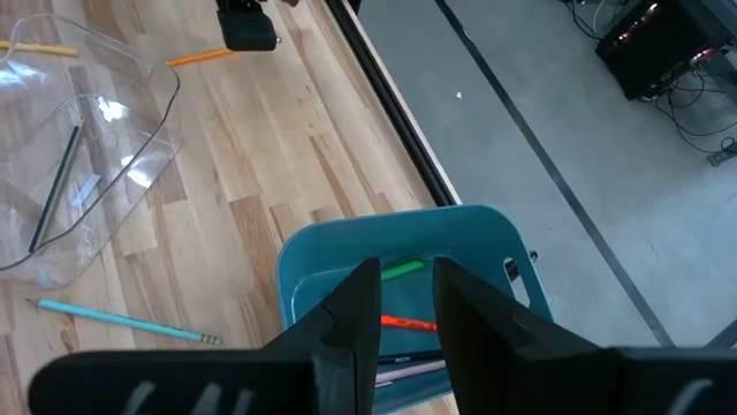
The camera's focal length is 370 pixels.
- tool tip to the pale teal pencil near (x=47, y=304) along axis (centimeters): 21.3
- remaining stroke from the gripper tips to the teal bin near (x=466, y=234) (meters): 0.337
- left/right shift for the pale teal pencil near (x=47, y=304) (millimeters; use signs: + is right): -336
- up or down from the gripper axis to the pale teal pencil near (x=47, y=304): down
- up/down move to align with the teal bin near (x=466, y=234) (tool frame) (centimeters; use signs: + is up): -14.1
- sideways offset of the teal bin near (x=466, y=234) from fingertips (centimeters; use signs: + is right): +10.4
